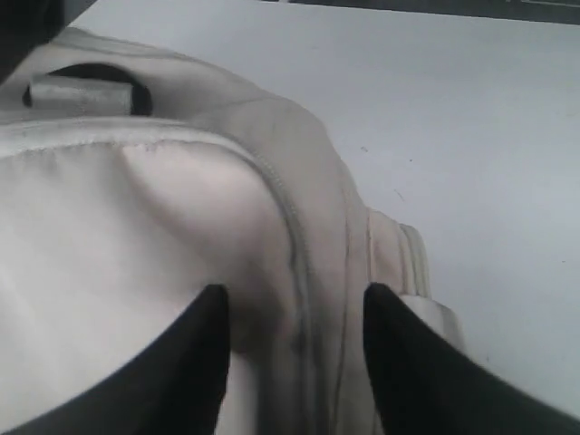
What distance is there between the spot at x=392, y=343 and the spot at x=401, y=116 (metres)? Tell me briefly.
~0.383 meters
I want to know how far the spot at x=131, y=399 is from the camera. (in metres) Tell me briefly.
0.068 meters, roughly.
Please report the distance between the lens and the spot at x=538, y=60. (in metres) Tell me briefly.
The camera is 0.479 meters from the spot at x=538, y=60.
